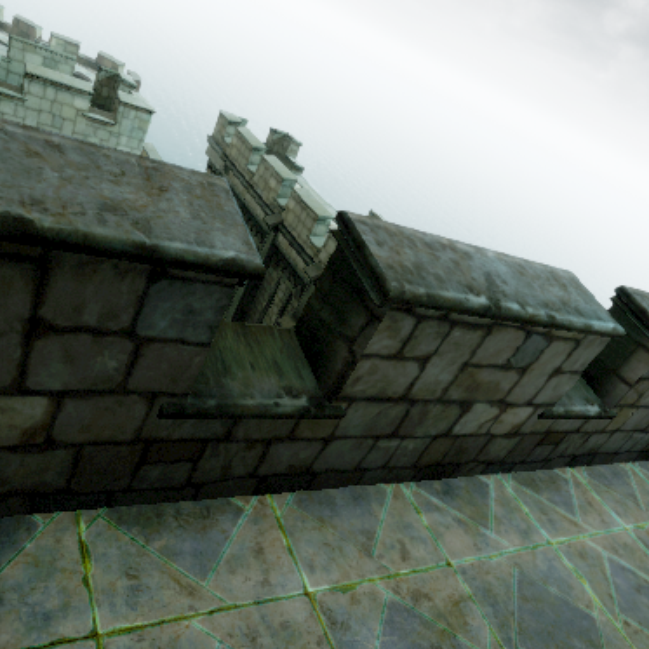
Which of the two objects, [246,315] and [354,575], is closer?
[354,575]

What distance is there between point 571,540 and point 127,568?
3.68 metres

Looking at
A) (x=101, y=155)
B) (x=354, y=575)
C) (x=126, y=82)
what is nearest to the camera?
(x=101, y=155)

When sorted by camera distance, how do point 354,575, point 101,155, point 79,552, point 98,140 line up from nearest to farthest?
point 101,155 → point 79,552 → point 354,575 → point 98,140

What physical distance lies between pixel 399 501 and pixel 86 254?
2.99 m

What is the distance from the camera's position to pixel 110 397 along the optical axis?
246 cm

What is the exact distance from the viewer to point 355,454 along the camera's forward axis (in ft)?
12.3

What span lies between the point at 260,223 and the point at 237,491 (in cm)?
1903

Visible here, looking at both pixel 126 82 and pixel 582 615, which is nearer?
pixel 582 615

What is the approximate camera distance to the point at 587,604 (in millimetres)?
4115

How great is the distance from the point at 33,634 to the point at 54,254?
5.37ft

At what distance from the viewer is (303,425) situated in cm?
326

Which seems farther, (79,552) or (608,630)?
(608,630)

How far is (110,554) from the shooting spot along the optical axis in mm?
2706

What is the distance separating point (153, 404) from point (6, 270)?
0.97m

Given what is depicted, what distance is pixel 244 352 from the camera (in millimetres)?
3190

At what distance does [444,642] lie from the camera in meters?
3.23

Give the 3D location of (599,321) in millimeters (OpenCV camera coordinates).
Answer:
(1937, -13, 4150)

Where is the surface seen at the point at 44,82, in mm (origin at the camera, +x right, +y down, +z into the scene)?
(-8849, -7569, 17183)

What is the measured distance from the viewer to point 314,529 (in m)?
3.49

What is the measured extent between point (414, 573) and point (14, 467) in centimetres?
250

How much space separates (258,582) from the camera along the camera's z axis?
9.78ft

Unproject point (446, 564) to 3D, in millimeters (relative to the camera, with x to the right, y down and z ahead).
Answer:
(811, 1635, 3781)
